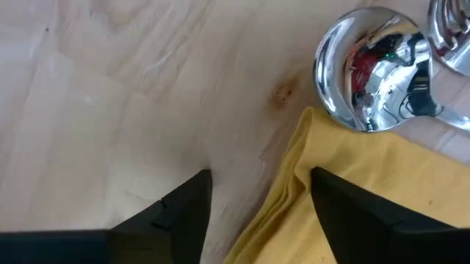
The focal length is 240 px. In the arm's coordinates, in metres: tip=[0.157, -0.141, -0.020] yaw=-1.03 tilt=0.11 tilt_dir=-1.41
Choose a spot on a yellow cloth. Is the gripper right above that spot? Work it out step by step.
Yellow cloth: pixel (373, 163)
Where the gripper would land: (258, 176)
Offset right in the image ≈ 0.046 m
Offset up in the image ≈ 0.009 m
Image right, in the arm's axes = (cos(yaw), sin(yaw)) = (cos(-1.03), sin(-1.03)) = (0.515, -0.857)
Image up, in the arm's axes = (-sin(yaw), cos(yaw)) = (0.857, 0.515)
Move = offset right · image right + offset up · image up = 0.046 · (0.515, -0.857) + 0.009 · (0.857, 0.515) = (0.031, -0.035) m
New position = tip + move = (0.157, -0.141) + (0.031, -0.035) = (0.188, -0.176) m
Distance to move = √(0.031² + (-0.035)²) = 0.047 m
Lined up (within 0.02 m)? 0.047 ≥ 0.02, so no
